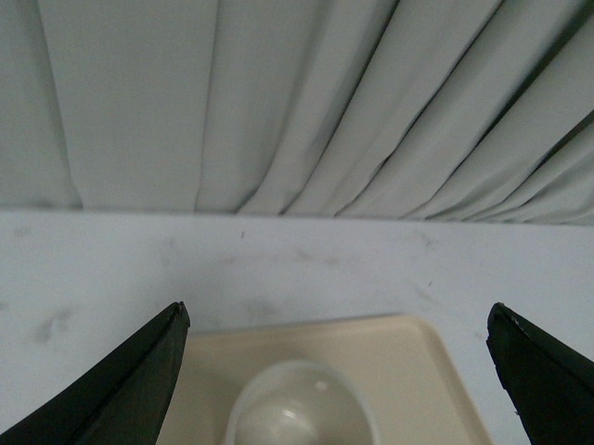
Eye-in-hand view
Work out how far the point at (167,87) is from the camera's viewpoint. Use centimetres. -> ~26.5 cm
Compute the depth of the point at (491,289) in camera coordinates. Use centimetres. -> ~47.3 cm
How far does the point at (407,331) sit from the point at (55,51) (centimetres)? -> ~38.1 cm
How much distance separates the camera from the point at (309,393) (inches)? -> ~10.3 in
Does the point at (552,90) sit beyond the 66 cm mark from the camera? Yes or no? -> no
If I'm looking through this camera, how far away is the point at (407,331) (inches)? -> ~15.3 in
